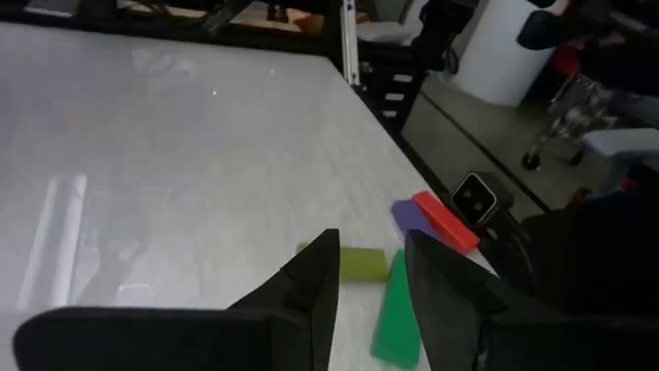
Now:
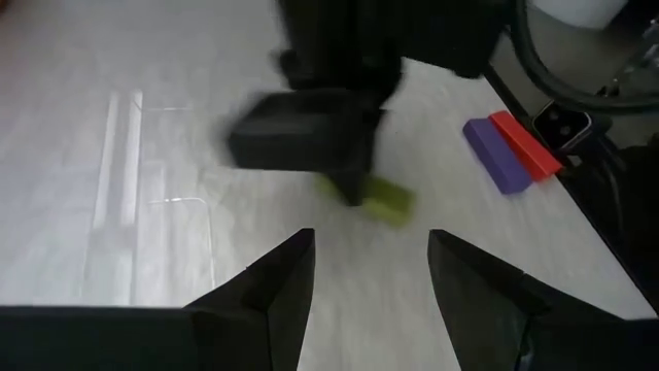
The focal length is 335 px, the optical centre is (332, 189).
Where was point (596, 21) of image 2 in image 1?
[510, 99]
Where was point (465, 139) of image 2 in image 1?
[393, 219]
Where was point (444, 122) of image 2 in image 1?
[371, 204]
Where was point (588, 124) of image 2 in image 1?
[494, 200]
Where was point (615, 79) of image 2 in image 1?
[534, 148]
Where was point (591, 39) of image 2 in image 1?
[507, 115]
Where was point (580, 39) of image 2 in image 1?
[499, 115]
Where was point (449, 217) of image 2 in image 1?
[378, 301]
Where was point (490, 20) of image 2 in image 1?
moved
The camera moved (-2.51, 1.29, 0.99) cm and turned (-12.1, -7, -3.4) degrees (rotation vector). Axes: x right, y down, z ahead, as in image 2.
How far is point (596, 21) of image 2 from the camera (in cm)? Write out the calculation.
Match in image 1: (510, 99)
Lens distortion: small
With the camera's turn undone = (510, 99) rotated by (12.1, 7, 3.4) degrees = (594, 20)
Shift in x = 594 - 596 = -2 px, too small to triangulate
Estimated depth ≈ 246.3 cm
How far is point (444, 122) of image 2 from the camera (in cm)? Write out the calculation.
Match in image 1: (371, 204)
Lens distortion: small
With the camera's turn undone = (371, 204) rotated by (12.1, 7, 3.4) degrees = (415, 136)
Shift in x = 415 - 444 = -29 px
Pixels from centre = 415 - 332 = 83 px
Depth = (focal length · move right - pixels from centre · move ahead) / shift = (335 · (-2.51) - 83 · 0.99) / (-29) = (-840.85 - 82.17) / (-29) = -923.02 / (-29) = 31.8 cm
